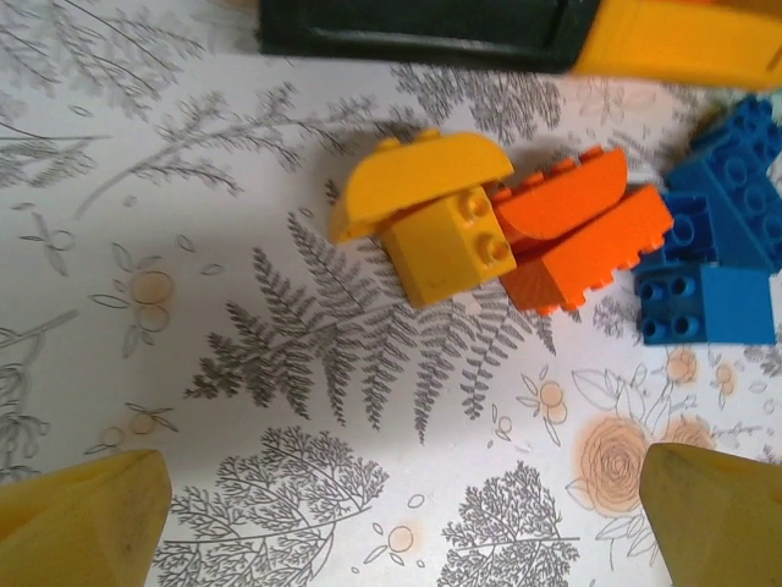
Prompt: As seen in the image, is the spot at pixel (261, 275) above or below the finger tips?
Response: above

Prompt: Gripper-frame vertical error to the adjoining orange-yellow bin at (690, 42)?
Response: up: 80 millimeters

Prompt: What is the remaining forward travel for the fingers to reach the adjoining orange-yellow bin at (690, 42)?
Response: ~150 millimeters

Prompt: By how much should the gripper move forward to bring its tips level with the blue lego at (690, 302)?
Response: ~102 millimeters

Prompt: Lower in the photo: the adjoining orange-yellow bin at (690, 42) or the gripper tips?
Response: the gripper tips

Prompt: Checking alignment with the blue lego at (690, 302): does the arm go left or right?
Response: right

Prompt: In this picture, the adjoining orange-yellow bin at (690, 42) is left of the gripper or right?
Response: right

